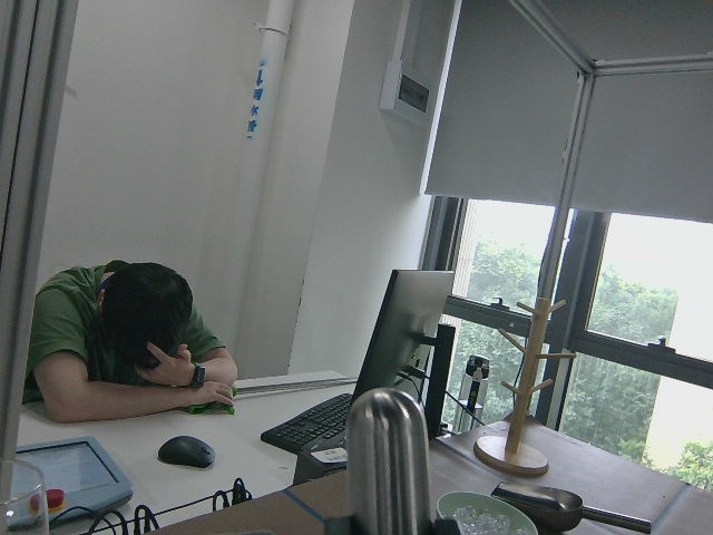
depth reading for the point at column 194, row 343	1.48 m
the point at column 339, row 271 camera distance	2.65 m
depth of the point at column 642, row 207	2.35 m
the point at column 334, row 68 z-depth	2.41 m
